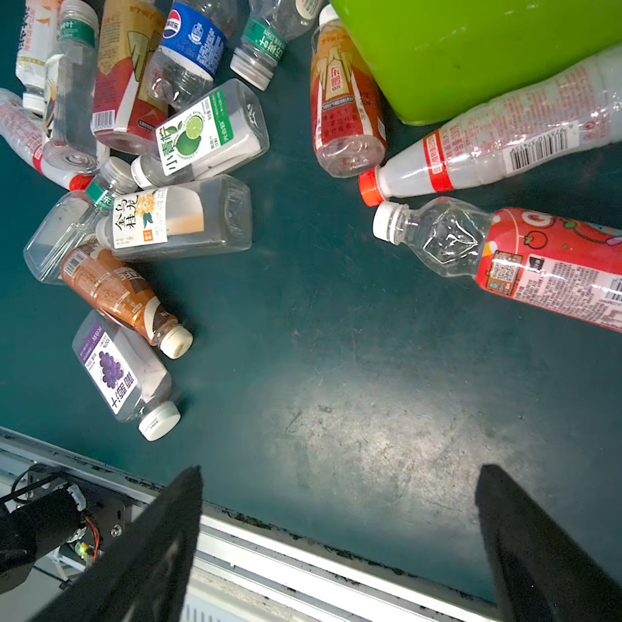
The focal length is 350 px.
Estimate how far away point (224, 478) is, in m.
0.393
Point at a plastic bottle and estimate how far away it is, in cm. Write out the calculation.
Position in the image: (598, 104)
Opposite edges: (500, 97), (528, 168)
Span in the image = sqrt((528 - 500)^2 + (168 - 97)^2) = 76 px
Real span ≈ 5.1 cm
Depth = focal length * real span / span in the image = 350 * 5.1 / 76 = 23.5 cm
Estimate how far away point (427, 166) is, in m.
0.271
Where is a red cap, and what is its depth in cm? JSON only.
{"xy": [367, 180], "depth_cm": 30.3}
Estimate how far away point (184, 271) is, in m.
0.417
